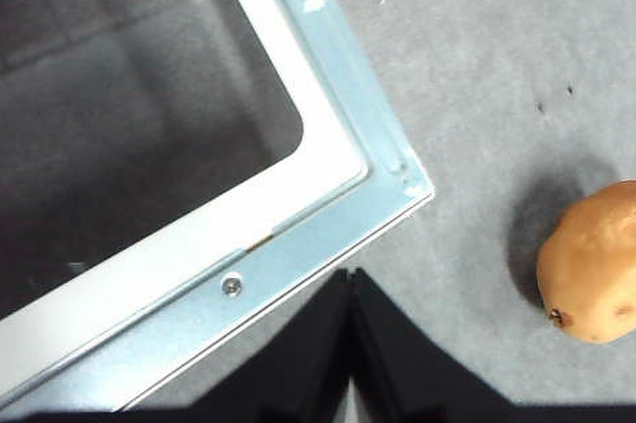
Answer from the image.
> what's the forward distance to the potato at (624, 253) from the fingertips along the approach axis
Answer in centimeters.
13.4
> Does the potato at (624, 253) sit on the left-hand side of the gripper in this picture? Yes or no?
no
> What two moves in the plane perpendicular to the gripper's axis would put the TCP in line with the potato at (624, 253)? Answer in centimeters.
right 12.0, then down 5.9
